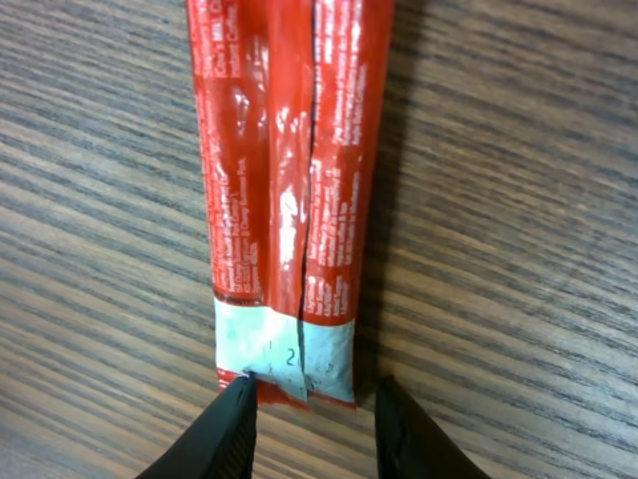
(1) is the camera less than 0.1 m away from the surface at (237,222)
Options: Yes | No
Solution: Yes
(2) So how far away from us is the surface at (493,111) in this picture?
Options: 0.105 m | 0.062 m
Solution: 0.062 m
(3) Looking at this photo, what's the depth of the surface at (332,314)?
Options: 0.110 m | 0.077 m
Solution: 0.077 m
(4) How far is the surface at (395,184) away from the surface at (237,222)?
Options: 0.027 m | 0.014 m
Solution: 0.027 m
(5) What's the distance to the surface at (395,184) from the camera position?
Options: 0.018 m | 0.036 m | 0.071 m
Solution: 0.071 m
